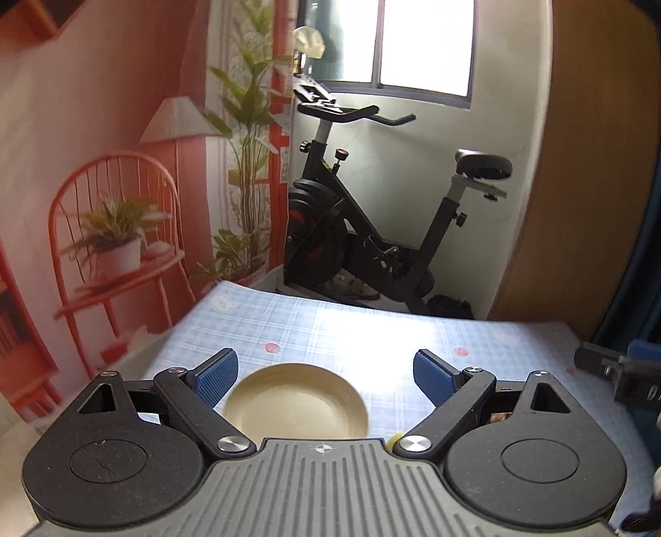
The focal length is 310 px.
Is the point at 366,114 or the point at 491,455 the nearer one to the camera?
the point at 491,455

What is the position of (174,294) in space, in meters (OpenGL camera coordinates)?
(-0.486, -0.051, -0.926)

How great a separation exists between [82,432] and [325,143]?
1265 mm

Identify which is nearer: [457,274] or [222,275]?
[222,275]

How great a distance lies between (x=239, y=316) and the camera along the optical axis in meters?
0.584

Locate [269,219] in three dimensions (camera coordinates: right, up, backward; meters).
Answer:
(-0.212, 0.237, -1.194)

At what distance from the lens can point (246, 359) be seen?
1.590ft

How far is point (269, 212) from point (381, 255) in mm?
468

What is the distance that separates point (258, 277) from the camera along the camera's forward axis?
1253 millimetres

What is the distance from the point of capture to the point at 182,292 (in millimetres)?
955

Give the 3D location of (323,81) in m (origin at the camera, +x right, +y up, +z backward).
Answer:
(-0.002, 1.093, -1.454)

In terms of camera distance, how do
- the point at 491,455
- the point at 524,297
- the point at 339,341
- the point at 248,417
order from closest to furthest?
the point at 491,455, the point at 248,417, the point at 339,341, the point at 524,297

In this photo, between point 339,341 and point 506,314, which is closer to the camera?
point 339,341

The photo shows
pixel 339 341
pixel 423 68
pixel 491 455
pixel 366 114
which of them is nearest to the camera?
pixel 491 455

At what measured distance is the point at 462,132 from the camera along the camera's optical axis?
108.5 cm

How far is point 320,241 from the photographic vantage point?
4.431 feet

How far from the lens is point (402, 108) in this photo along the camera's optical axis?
1.174 meters

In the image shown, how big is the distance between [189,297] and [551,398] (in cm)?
105.9

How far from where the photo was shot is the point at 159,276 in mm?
855

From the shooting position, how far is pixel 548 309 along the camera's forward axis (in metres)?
0.631

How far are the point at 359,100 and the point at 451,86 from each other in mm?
456

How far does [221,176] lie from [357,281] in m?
0.829

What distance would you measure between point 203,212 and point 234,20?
0.657 m
